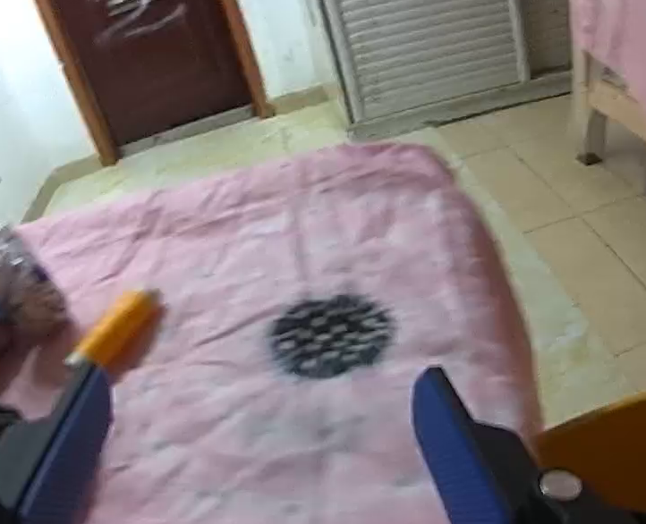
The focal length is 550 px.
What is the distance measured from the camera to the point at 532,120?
1.990 m

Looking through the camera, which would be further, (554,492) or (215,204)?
(215,204)

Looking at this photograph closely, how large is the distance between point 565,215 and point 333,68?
1.010 metres

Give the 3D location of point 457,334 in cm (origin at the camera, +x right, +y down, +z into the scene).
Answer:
(5.4, 2.9, 21.4)

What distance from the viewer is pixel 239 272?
27.9 cm

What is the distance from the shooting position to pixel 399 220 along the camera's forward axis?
0.285 meters

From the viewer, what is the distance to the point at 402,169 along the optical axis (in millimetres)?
318

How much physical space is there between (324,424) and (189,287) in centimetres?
11.9

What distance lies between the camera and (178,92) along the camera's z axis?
2.563 m

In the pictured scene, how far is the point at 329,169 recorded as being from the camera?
0.328 metres

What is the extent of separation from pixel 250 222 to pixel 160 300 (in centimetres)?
7.3

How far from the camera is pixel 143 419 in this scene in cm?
21.2

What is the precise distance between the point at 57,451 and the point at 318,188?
0.835 feet

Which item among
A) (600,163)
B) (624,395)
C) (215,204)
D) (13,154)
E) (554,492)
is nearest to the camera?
(554,492)

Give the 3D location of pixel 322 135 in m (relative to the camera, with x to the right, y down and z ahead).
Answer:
(0.003, -0.535, 2.297)

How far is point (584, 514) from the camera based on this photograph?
7.2 centimetres

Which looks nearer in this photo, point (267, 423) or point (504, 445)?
point (504, 445)

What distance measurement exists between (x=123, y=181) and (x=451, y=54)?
5.079 feet

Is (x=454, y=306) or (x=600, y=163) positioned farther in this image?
(x=600, y=163)

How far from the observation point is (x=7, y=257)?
24.0 cm

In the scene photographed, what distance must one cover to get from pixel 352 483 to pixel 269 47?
2550 mm

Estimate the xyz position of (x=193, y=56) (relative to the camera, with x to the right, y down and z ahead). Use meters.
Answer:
(-0.610, -0.994, 2.484)

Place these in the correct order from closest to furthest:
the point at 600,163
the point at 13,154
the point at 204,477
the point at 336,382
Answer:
1. the point at 204,477
2. the point at 336,382
3. the point at 600,163
4. the point at 13,154
